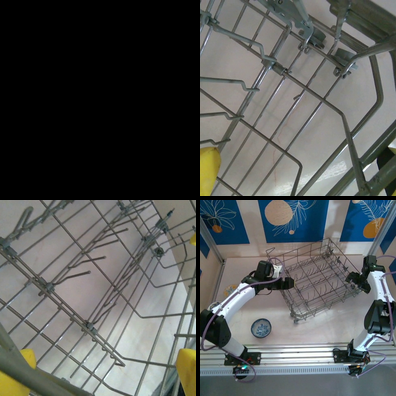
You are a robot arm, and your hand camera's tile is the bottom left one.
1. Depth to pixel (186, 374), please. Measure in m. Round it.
0.08 m.
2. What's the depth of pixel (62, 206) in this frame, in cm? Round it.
33 cm.
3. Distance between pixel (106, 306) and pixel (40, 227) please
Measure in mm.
205 mm.
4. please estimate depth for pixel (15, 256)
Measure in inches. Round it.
10 in.
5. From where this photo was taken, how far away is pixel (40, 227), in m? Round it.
0.30 m.
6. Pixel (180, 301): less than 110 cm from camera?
Yes.
